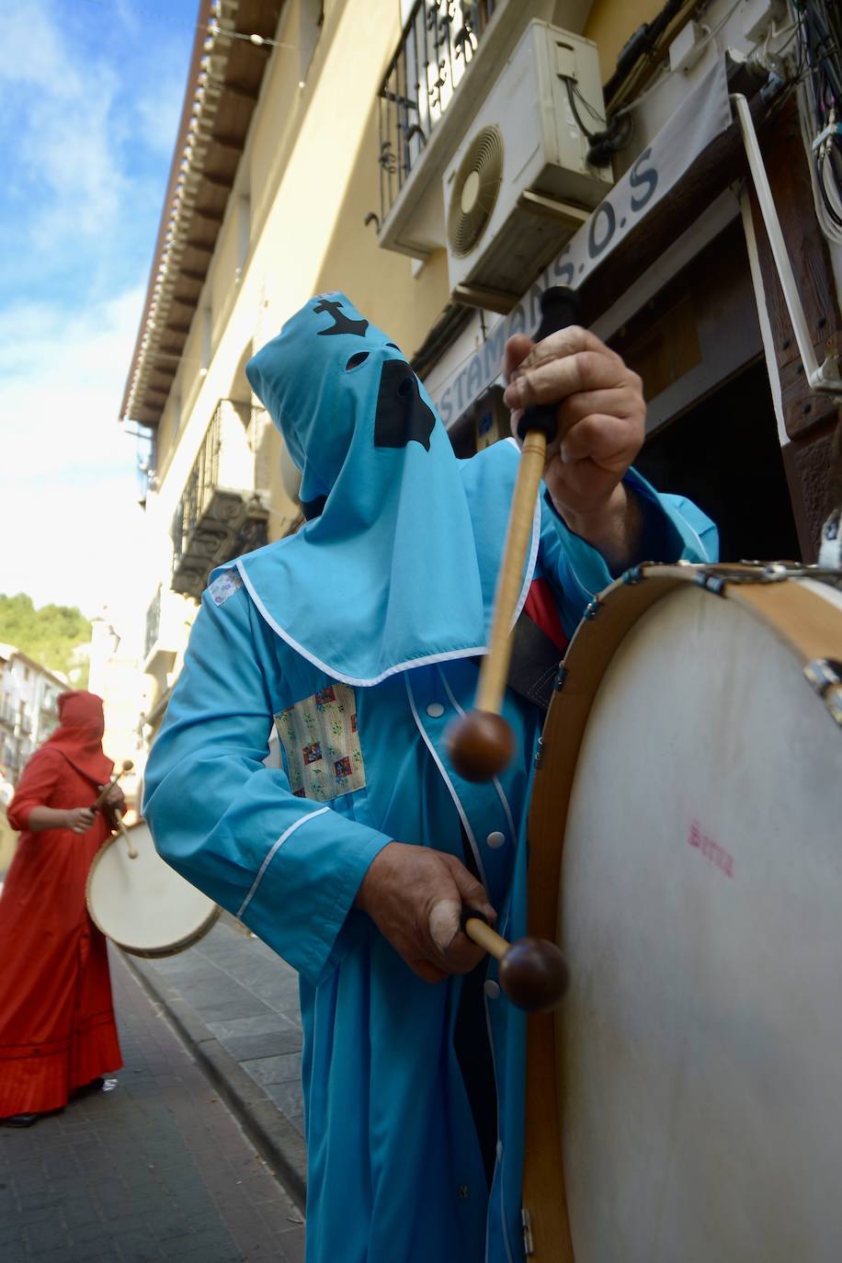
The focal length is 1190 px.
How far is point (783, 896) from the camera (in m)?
0.729
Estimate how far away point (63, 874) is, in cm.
350.9
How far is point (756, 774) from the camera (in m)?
0.756
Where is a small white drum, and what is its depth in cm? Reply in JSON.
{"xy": [145, 898], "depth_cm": 341.4}
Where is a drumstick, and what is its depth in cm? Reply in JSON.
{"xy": [483, 722], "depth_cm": 85.3}
